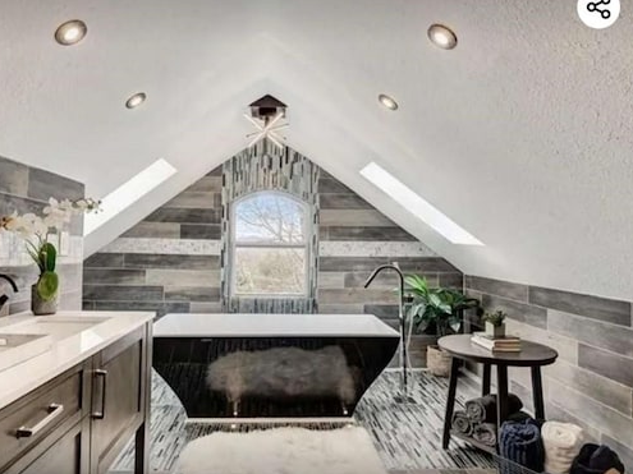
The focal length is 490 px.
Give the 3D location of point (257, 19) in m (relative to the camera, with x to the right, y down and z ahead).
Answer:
(-0.31, -1.15, 2.55)

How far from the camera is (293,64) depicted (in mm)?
3176

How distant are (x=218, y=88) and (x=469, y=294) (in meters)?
3.59

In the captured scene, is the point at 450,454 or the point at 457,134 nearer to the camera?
the point at 457,134

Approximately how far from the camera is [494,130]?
8.20ft

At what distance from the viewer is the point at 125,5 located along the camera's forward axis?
6.39 ft

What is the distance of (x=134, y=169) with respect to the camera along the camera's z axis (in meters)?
3.77

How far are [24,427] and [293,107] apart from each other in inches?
128

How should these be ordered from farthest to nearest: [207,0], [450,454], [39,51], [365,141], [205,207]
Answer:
[205,207] > [365,141] > [450,454] > [207,0] > [39,51]

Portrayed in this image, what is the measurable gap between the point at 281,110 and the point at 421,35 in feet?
5.59

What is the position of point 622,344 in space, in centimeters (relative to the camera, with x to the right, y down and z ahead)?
(186, 66, 312)

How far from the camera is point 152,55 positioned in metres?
2.42

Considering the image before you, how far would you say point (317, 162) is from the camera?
17.8 feet

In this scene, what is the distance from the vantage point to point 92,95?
94.8 inches

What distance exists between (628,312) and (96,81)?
10.8ft

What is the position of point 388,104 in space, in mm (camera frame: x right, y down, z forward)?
(431, -810, 2999)

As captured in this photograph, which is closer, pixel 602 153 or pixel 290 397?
pixel 602 153

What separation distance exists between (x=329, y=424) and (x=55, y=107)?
9.41 ft

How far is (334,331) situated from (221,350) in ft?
3.64

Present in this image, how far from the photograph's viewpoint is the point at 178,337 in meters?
3.49

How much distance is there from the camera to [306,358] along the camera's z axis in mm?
3673

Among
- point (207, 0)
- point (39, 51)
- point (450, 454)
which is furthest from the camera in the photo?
point (450, 454)

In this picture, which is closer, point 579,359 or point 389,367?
point 579,359
